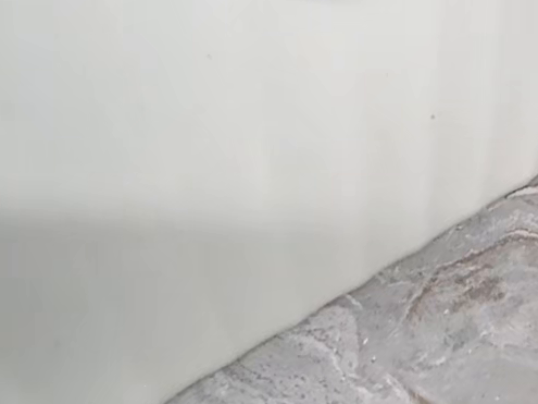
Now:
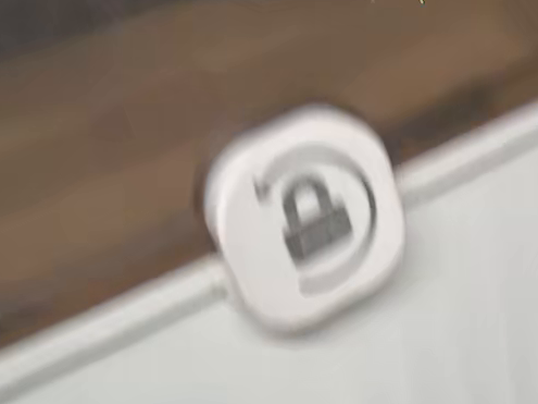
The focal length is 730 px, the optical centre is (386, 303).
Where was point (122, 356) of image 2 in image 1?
out of view
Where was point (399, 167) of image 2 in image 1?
out of view
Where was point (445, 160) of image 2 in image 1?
out of view
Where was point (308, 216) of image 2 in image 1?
out of view
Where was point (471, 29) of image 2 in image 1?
out of view
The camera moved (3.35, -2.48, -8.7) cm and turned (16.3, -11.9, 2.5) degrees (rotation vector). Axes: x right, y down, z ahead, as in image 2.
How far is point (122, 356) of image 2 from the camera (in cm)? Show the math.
In image 1: out of view, so can't triangulate
Depth ≈ 19.3 cm
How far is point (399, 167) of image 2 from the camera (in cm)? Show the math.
In image 1: out of view, so can't triangulate
Depth ≈ 20.6 cm
